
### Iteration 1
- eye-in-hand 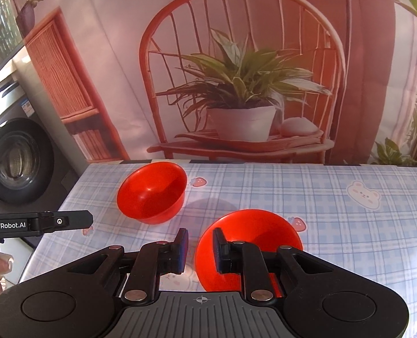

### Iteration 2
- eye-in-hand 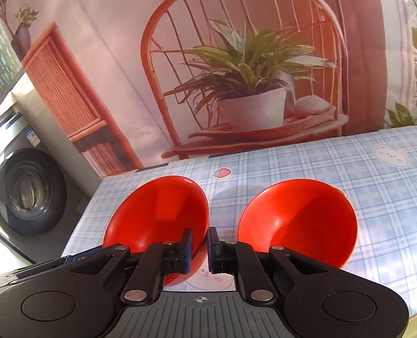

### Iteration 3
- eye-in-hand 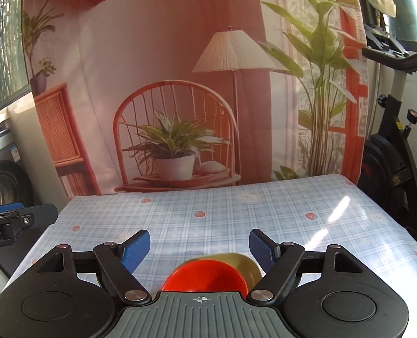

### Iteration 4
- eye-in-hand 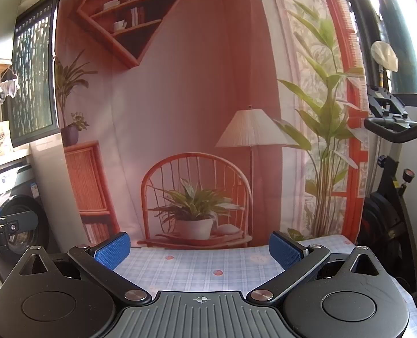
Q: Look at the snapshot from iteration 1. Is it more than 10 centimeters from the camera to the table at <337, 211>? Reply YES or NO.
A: YES.
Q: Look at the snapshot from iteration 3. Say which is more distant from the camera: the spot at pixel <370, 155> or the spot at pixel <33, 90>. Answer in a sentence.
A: For the spot at pixel <370, 155> versus the spot at pixel <33, 90>, the deeper object is the spot at pixel <370, 155>.
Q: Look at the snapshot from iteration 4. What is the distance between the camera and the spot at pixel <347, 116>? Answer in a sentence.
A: Along the camera's viewing axis, the spot at pixel <347, 116> is 66.0 centimeters out.
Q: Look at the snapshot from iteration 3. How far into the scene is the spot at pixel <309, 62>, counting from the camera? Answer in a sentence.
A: In camera coordinates, the spot at pixel <309, 62> has a depth of 56.1 centimeters.
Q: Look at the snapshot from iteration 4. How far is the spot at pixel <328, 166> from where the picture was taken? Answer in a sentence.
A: The range from the camera to the spot at pixel <328, 166> is 71.1 centimeters.
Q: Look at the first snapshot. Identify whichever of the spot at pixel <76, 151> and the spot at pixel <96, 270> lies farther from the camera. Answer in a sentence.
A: Measured from the camera, the farther of the spot at pixel <76, 151> and the spot at pixel <96, 270> is the spot at pixel <76, 151>.
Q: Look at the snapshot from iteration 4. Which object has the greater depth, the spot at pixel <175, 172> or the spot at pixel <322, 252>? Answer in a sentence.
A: Looking at the spot at pixel <175, 172> and the spot at pixel <322, 252>, the one further back is the spot at pixel <175, 172>.
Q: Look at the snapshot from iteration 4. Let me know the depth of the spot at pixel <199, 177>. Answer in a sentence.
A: The camera sees the spot at pixel <199, 177> at a depth of 75.0 centimeters.
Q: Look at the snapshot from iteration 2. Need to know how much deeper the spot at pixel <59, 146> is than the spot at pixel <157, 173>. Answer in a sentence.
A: The extra depth of the spot at pixel <59, 146> over the spot at pixel <157, 173> is 62.9 centimeters.
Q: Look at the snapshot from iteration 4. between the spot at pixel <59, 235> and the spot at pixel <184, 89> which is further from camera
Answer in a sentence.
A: Seen from the camera, of the spot at pixel <59, 235> and the spot at pixel <184, 89> the further one is the spot at pixel <59, 235>.
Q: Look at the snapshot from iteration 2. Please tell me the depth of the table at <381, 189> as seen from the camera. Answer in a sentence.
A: The z-distance from the camera to the table at <381, 189> is 22.2 centimeters.
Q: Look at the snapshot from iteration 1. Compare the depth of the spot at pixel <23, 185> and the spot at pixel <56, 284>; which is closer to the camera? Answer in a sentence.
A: Comparing the spot at pixel <23, 185> with the spot at pixel <56, 284>, the nearer to the camera is the spot at pixel <56, 284>.
